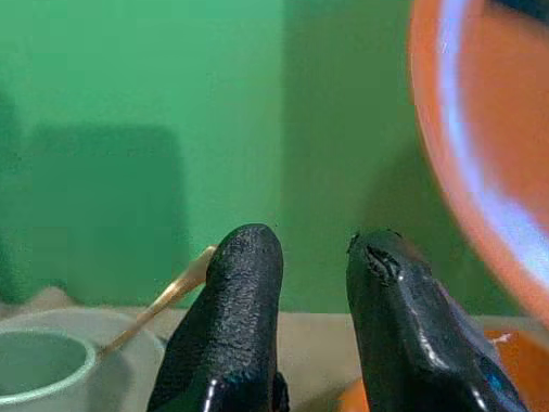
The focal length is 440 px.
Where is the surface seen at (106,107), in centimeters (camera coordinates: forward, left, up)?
(36.4, 13.8, 8.1)

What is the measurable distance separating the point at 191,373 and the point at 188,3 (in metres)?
0.325

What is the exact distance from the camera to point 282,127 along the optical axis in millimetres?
366

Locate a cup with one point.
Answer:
[4, 394]

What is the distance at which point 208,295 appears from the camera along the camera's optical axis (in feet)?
0.238

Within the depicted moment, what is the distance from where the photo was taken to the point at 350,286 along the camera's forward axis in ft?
0.303

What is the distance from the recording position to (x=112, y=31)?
0.340m

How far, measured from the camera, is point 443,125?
0.182 m

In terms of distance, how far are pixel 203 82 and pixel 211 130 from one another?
39 mm

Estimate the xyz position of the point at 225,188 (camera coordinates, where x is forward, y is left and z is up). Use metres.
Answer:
(0.389, 0.043, 0.015)

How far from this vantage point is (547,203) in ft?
0.599

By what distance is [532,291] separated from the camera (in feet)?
0.546

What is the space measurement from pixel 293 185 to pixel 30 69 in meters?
0.232

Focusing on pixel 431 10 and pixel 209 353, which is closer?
pixel 209 353

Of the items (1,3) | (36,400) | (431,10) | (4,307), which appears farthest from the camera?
(4,307)

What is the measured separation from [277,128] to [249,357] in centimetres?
31.7

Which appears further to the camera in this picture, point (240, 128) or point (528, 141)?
point (240, 128)

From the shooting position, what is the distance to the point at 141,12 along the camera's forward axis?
0.334 meters
